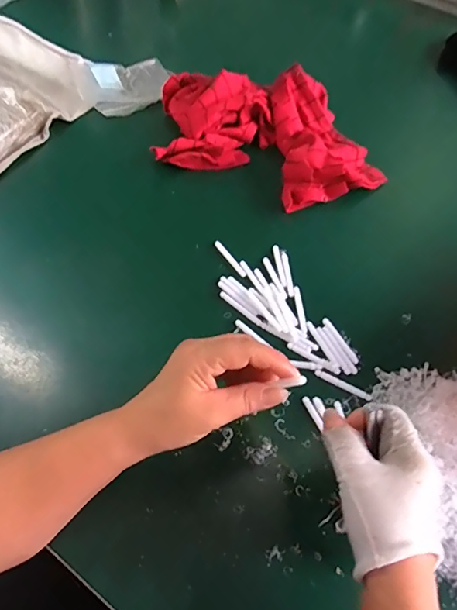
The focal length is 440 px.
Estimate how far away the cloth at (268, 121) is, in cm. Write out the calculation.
Endpoints: (162, 87), (386, 178)
Physical size: about 32.4 cm
Size in pixels = sqrt((386 - 162)^2 + (178 - 87)^2) = 242 px
Depth = focal length * physical size / size in pixels = 440 * 32.4 / 242 = 58.9 cm
